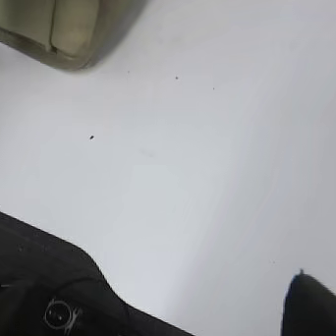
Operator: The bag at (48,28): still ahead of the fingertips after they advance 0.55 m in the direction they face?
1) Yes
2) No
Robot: 2) No
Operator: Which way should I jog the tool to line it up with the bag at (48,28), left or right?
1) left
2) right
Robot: 1) left
